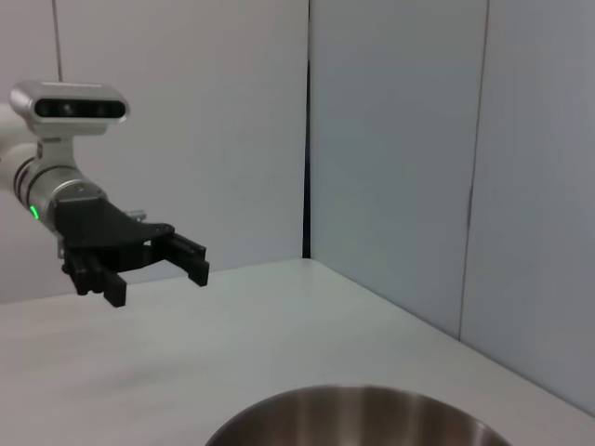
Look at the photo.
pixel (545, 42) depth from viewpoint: 23 inches
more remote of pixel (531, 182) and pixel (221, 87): pixel (221, 87)
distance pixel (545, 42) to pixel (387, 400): 16 inches
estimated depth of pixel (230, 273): 39 inches
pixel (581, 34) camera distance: 22 inches
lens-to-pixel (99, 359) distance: 27 inches
